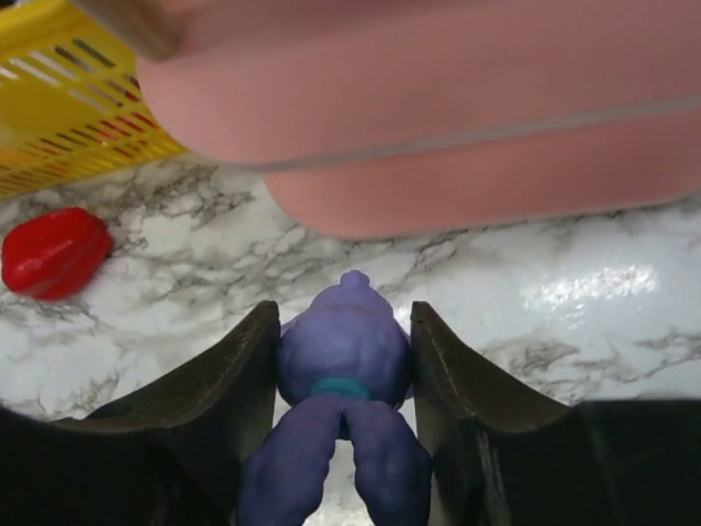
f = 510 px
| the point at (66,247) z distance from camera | 0.47 m |
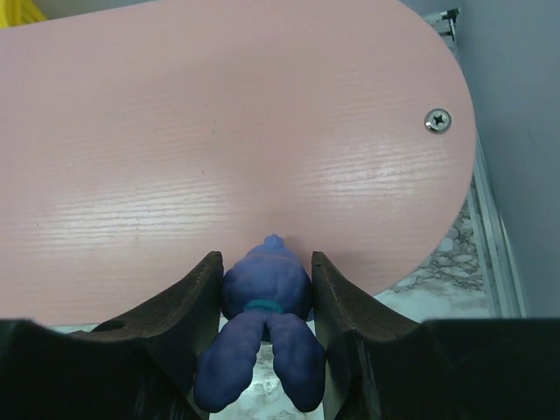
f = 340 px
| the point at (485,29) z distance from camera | 0.49 m |
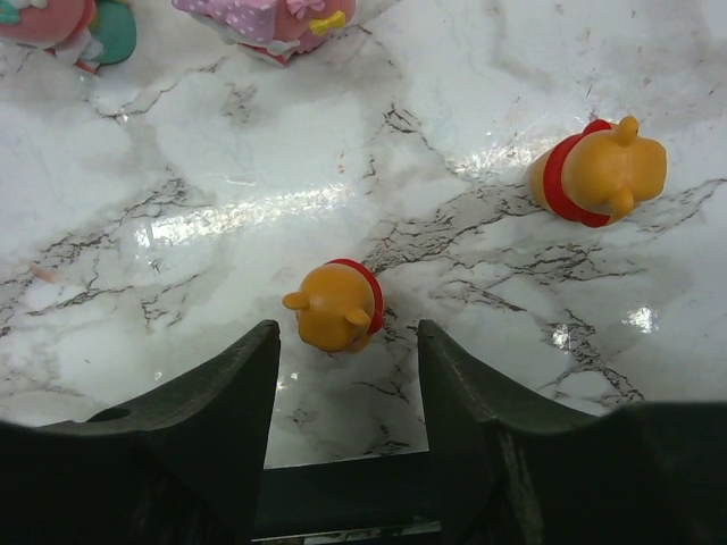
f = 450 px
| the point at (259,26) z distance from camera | 0.12 m |
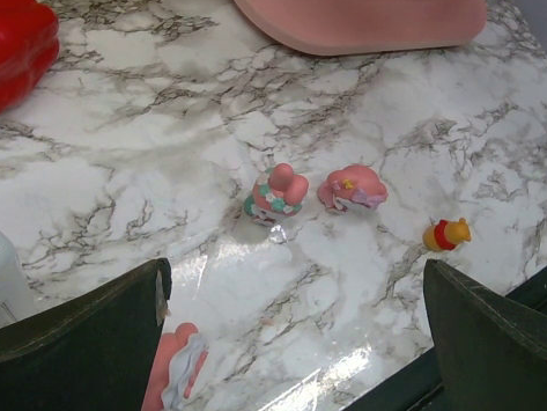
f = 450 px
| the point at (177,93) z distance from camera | 0.42 m |
